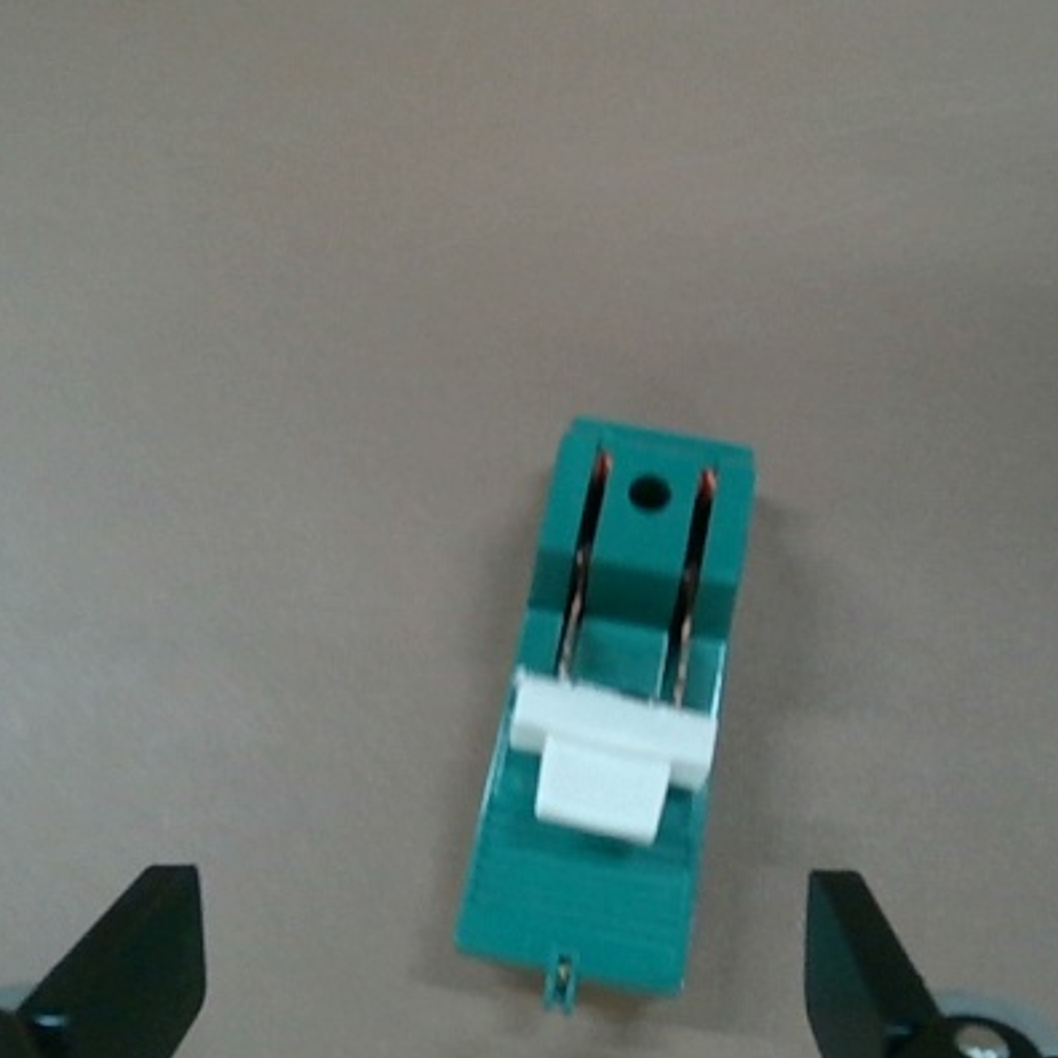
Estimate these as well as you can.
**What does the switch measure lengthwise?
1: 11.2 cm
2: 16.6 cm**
1

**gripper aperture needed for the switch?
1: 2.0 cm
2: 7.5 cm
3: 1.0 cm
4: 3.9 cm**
4

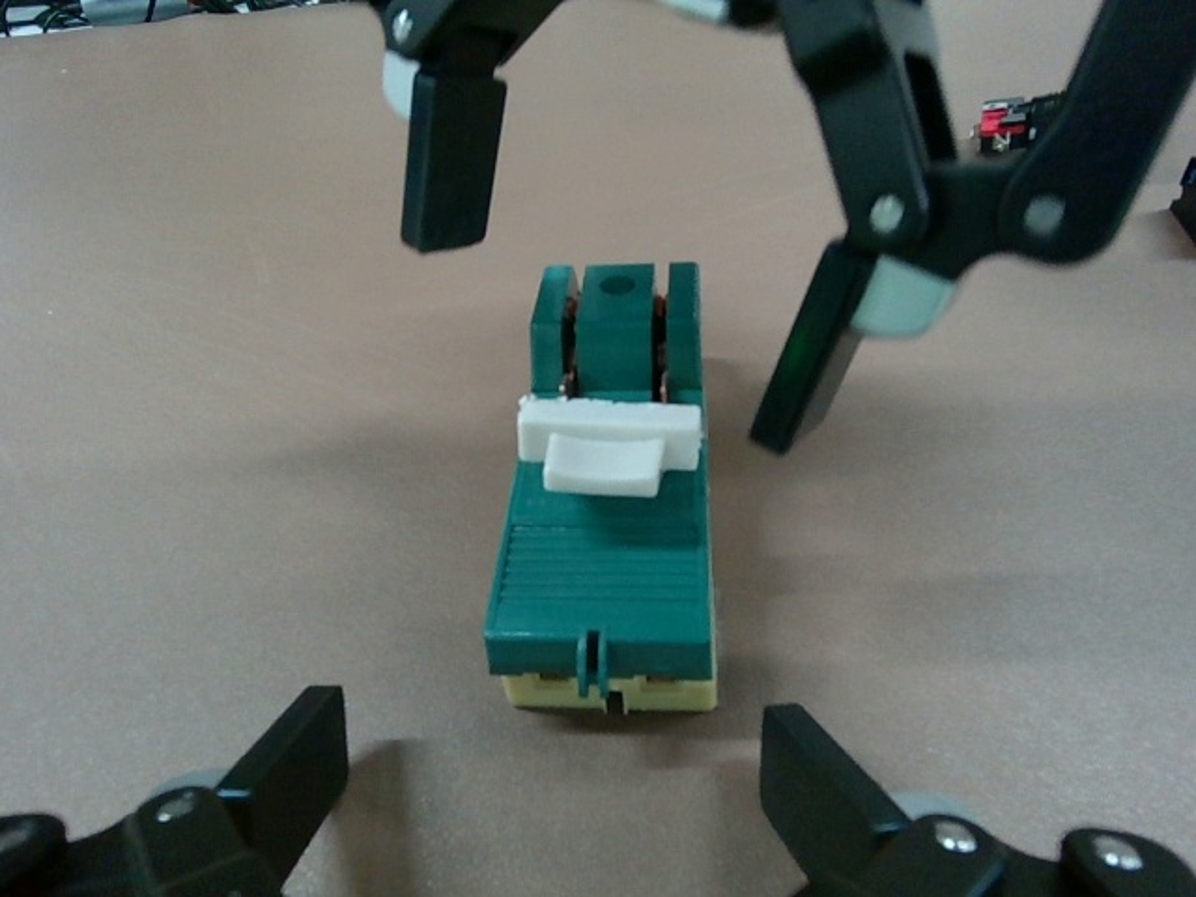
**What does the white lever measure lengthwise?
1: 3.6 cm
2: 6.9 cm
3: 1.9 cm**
1

